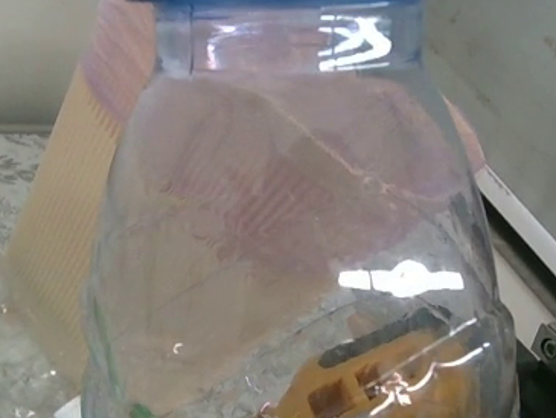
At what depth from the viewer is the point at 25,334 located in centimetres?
46.3

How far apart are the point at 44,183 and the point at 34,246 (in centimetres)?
5.6

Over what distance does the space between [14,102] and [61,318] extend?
31.8 centimetres

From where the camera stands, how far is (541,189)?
74.6cm

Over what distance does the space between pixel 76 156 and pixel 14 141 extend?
0.825 ft

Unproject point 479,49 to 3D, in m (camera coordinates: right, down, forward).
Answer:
(0.256, -0.202, 0.778)

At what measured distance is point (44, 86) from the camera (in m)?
0.66

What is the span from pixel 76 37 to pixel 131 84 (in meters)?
0.34

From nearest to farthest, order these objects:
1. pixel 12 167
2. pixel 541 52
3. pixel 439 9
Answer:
pixel 12 167 → pixel 541 52 → pixel 439 9

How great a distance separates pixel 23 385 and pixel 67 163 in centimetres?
15.3

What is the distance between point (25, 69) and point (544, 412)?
615 mm

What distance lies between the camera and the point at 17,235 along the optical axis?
471mm

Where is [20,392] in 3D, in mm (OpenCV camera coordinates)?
(-171, 122, 387)

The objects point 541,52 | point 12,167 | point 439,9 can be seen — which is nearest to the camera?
point 12,167

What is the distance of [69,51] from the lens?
0.65 metres

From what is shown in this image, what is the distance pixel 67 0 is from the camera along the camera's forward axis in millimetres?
598

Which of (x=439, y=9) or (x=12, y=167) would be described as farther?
(x=439, y=9)

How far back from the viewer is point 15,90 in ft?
2.12

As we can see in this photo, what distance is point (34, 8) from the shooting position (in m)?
0.58

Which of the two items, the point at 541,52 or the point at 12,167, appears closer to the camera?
the point at 12,167

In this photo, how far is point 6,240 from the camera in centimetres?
51.8

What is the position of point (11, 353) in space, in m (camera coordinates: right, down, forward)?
(-0.202, 0.109, 0.445)
